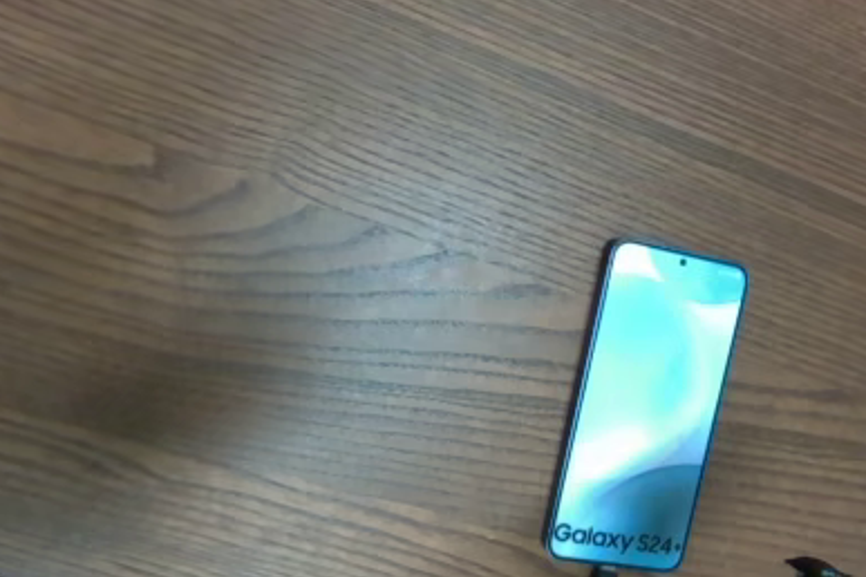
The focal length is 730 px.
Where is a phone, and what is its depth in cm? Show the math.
Pixel: (674, 294)
Edges: (610, 565), (681, 250)
Size in pixels = √((681 − 610)² + (565 − 250)²) = 323 px
True size ≈ 15.7 cm
Distance from the camera = focal length × true size / size in pixels = 730 × 15.7 / 323 = 35.5 cm
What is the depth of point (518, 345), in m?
0.34
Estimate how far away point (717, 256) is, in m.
0.36
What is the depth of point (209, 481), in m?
0.32
